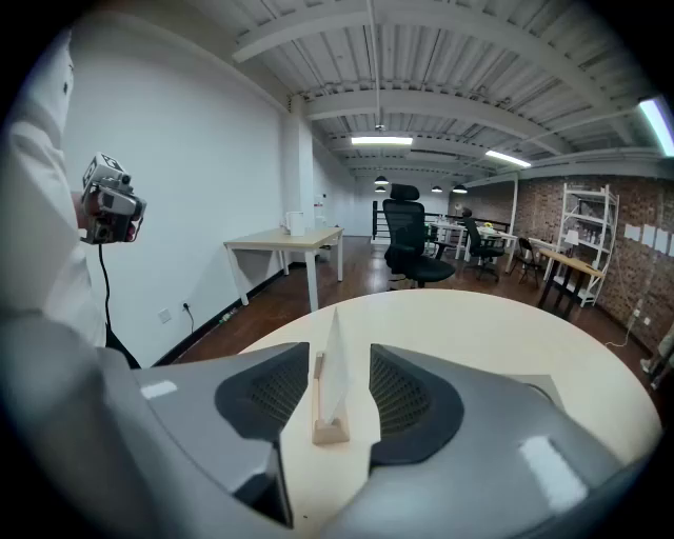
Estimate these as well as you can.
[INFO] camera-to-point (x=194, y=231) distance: 1.04 m
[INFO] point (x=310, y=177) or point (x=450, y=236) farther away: point (x=450, y=236)
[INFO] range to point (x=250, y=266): 1.76 m
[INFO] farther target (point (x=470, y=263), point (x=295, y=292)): point (x=470, y=263)
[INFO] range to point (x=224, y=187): 1.27 m
